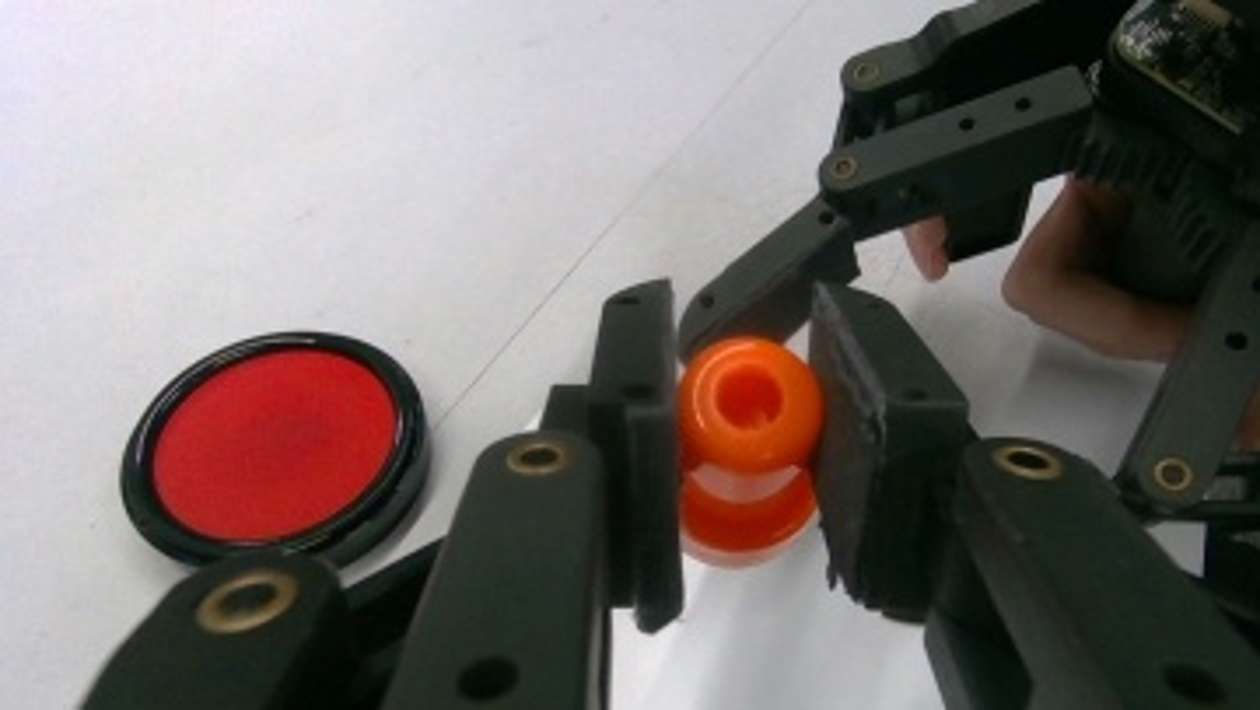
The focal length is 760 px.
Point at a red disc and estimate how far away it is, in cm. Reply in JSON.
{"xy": [274, 445], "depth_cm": 18.4}
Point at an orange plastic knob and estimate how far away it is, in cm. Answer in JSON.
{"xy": [747, 386], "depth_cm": 10.4}
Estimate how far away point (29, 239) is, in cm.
22.8
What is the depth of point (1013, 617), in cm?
6.5
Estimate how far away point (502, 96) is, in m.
0.293
